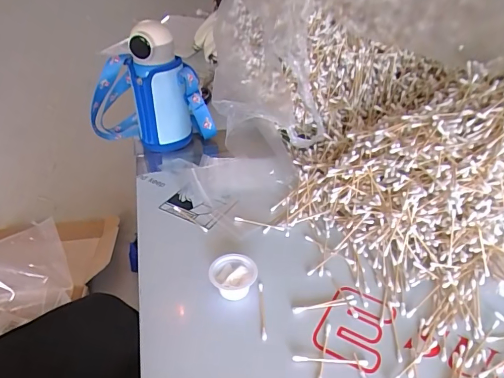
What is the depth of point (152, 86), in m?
0.648
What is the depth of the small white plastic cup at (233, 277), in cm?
46.9
